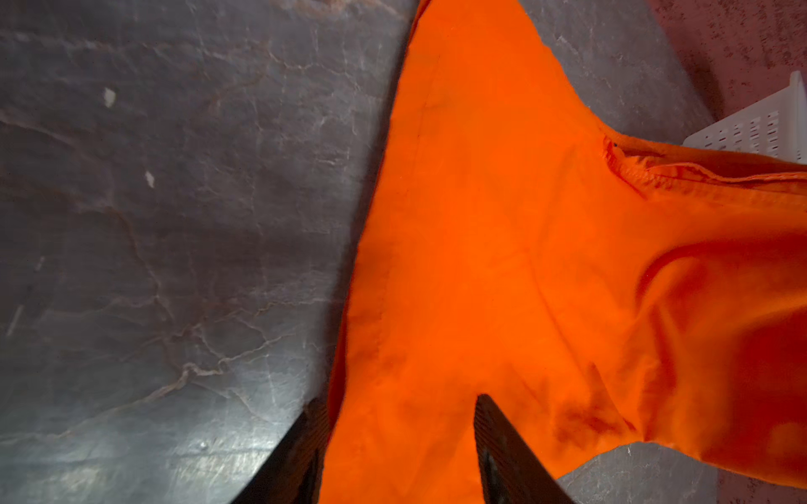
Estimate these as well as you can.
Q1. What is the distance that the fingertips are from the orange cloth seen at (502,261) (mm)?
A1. 132

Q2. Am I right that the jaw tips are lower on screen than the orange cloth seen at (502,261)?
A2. yes

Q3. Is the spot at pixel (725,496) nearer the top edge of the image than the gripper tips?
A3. no

